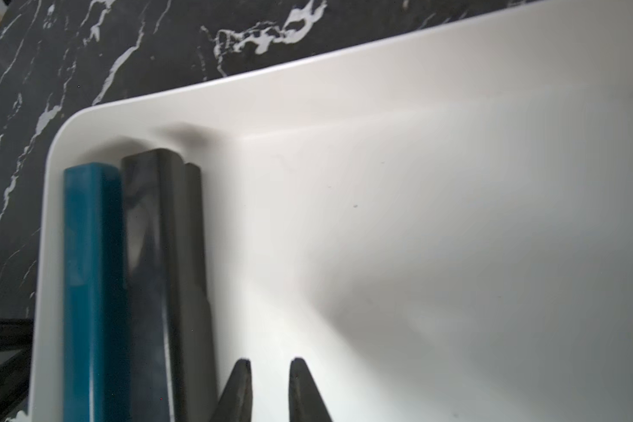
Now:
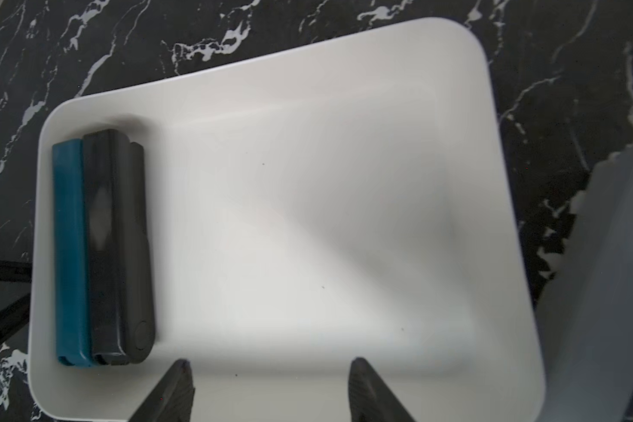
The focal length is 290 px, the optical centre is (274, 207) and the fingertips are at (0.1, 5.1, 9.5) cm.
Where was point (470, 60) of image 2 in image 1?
out of view
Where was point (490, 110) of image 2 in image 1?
out of view
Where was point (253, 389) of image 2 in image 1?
out of view
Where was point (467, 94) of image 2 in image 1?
out of view
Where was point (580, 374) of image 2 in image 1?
out of view
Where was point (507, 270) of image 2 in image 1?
out of view
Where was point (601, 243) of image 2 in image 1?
out of view
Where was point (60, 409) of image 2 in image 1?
out of view
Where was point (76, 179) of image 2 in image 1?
[88, 220]
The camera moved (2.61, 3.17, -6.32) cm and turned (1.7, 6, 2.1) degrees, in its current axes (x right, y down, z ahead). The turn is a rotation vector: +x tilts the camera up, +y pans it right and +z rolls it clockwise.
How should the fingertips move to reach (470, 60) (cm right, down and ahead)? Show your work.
In image 1: out of view, so can't triangulate
Depth ≈ 14.8 cm
Right of the camera ≈ 10.1 cm
Down from the camera ≈ -7.0 cm
From the fingertips = (right, down, depth) − fingertips = (10.1, -7.0, 14.8) − (0.1, 5.1, 9.5) = (10.0, -12.1, 5.3) cm
Between the fingers? no
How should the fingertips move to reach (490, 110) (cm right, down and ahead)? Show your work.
In image 1: out of view, so can't triangulate
Depth ≈ 13.8 cm
Right of the camera ≈ 10.3 cm
Down from the camera ≈ -4.3 cm
From the fingertips = (right, down, depth) − fingertips = (10.3, -4.3, 13.8) − (0.1, 5.1, 9.5) = (10.2, -9.4, 4.3) cm
Between the fingers? no
